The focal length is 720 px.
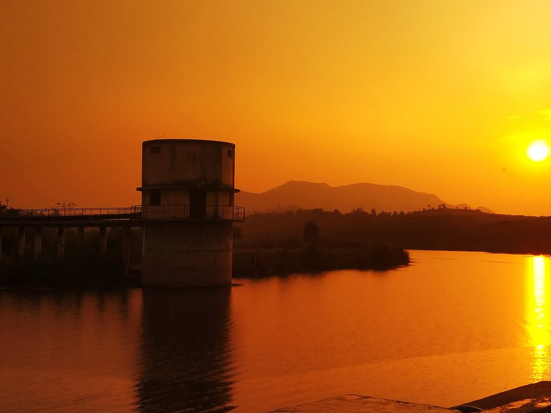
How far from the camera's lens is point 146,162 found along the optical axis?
1774 inches

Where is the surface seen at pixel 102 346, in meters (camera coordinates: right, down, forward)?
(-6.11, 5.02, 26.34)

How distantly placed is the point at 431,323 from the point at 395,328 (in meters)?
2.48

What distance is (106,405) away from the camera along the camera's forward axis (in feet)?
53.5

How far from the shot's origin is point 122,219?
1950 inches

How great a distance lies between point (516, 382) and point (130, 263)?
144 ft

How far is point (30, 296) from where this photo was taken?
4484 centimetres

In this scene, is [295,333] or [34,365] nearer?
[34,365]

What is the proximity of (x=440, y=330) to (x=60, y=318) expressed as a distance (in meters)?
17.7

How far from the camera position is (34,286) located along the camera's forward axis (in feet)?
166

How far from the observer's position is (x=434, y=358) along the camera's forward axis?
22.6 meters

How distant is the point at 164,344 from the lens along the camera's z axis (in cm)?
2659

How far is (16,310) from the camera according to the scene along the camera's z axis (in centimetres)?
3788

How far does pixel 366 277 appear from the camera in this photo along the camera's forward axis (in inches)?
2392

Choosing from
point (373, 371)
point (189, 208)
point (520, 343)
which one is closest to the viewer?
point (373, 371)

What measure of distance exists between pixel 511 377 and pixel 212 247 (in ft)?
93.0

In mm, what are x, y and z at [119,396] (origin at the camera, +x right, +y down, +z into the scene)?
(-3678, 4512, 17456)

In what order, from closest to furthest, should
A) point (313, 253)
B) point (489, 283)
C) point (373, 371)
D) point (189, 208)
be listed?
point (373, 371), point (189, 208), point (489, 283), point (313, 253)

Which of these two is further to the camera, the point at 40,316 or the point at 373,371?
the point at 40,316

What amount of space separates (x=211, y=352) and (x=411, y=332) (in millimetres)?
8853

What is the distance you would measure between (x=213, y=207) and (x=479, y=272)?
3181 cm

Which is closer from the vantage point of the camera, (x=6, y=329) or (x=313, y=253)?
(x=6, y=329)

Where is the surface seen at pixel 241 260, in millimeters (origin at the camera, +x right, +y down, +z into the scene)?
(-2838, 4565, 61352)
